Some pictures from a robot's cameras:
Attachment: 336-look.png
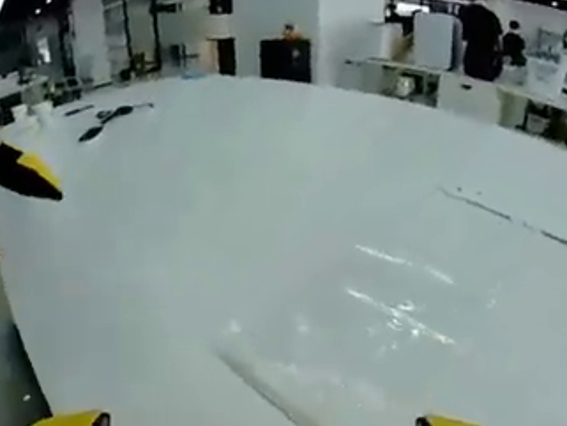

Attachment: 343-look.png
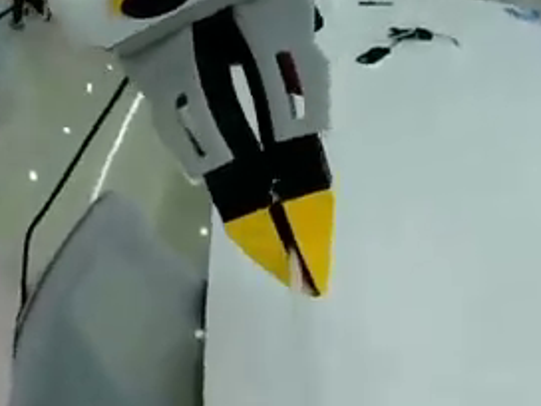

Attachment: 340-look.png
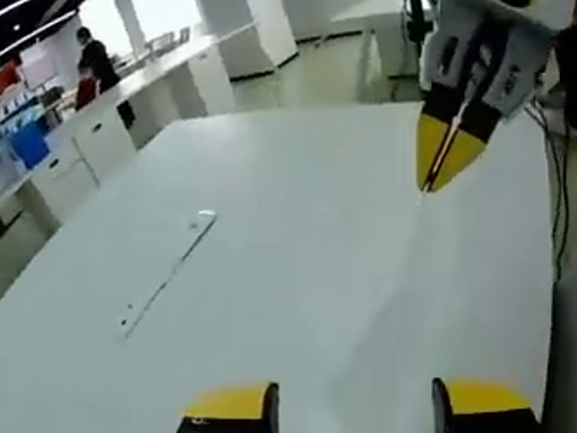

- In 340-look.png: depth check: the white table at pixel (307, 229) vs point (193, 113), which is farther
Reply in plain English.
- Measured from the camera, the farther of the white table at pixel (307, 229) and point (193, 113) is point (193, 113).
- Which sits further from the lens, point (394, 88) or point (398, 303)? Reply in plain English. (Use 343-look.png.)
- Of the two, point (398, 303) and point (394, 88), the farther is point (394, 88).
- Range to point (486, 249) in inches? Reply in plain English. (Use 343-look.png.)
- Along the camera's viewing axis, point (486, 249) is 19.5 inches out.
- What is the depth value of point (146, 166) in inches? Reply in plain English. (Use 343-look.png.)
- The depth of point (146, 166) is 92.6 inches.
